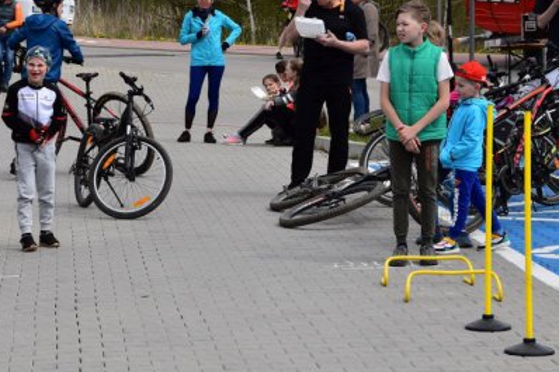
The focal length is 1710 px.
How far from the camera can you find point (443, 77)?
37.0 feet

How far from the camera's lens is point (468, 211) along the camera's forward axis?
39.5 feet

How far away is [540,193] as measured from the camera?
13.6m

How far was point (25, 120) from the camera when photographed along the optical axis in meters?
12.0

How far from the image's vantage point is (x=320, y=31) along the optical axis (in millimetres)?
13262

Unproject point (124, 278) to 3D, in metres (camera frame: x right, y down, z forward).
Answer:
(-0.98, 0.59, 10.81)

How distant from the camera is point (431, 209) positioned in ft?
37.3

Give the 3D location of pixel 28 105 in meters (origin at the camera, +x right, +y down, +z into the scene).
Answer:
(-1.76, -0.56, 11.94)

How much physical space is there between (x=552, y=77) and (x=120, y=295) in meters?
4.90

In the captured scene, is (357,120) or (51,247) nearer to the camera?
(51,247)

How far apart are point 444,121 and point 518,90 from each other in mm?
2509

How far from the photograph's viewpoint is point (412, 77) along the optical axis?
1126 centimetres

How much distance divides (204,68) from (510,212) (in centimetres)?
606

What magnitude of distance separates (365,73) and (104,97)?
13.8ft

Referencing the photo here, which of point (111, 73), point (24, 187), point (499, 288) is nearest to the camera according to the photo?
point (499, 288)

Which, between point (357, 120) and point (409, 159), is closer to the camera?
point (409, 159)

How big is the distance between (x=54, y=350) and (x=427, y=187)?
3561 millimetres

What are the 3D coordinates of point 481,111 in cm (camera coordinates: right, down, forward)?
(139, -51, 1185)

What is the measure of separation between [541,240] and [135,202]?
3323mm

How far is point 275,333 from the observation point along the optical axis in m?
9.02

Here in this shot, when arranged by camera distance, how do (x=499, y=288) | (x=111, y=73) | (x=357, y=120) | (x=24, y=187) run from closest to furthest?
(x=499, y=288) < (x=24, y=187) < (x=357, y=120) < (x=111, y=73)

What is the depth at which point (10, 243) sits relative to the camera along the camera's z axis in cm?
1231

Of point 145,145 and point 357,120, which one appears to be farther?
point 357,120
